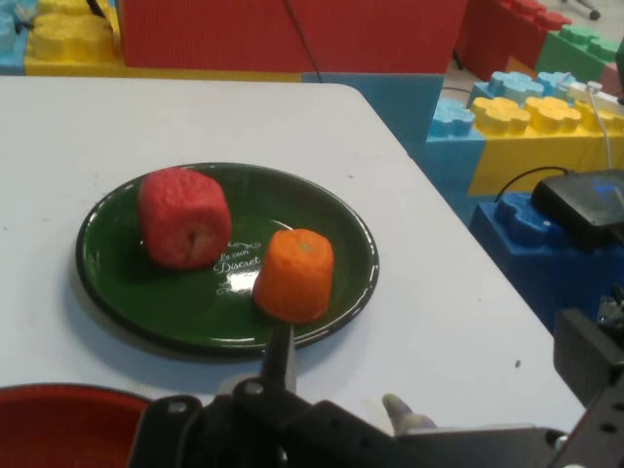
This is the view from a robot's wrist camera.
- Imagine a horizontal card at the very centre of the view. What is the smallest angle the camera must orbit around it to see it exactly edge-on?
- about 36°
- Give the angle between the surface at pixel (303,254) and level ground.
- about 5°
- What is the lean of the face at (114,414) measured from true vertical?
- about 30°
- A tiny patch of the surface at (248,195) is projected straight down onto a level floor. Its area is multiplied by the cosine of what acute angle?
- about 45°
